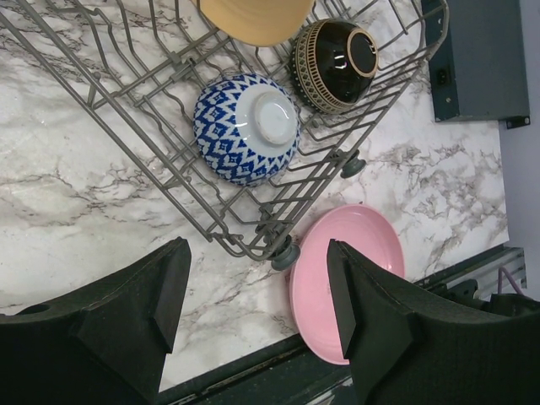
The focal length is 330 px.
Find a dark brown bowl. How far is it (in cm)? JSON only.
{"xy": [334, 56], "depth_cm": 35.8}
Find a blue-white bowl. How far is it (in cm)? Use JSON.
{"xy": [246, 122], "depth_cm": 29.5}
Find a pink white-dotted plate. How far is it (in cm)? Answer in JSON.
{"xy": [357, 225], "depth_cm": 45.6}
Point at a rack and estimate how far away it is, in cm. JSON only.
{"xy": [143, 63], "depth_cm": 30.6}
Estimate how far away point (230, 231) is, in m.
0.354
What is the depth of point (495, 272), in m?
0.678
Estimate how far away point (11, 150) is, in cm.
25.3
